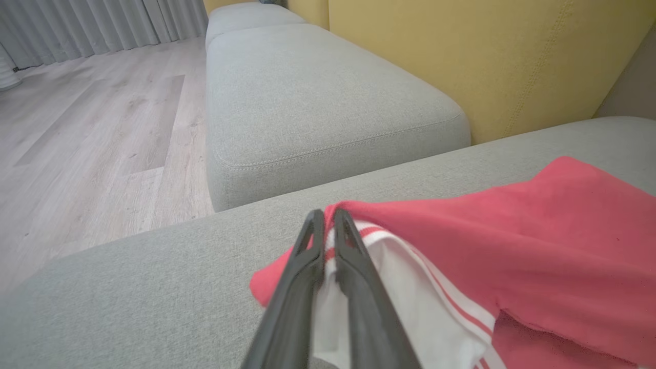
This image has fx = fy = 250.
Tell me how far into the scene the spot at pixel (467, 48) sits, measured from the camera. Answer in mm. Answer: Around 540 millimeters.
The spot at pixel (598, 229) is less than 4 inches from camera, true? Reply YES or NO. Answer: NO.
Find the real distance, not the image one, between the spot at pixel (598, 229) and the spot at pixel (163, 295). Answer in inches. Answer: approx 14.8 inches
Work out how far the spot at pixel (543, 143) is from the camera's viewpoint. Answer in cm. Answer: Depth: 36.2 centimeters.
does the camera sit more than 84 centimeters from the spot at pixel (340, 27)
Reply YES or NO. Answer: YES.
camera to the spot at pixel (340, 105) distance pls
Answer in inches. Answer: Estimated at 19.9 inches.
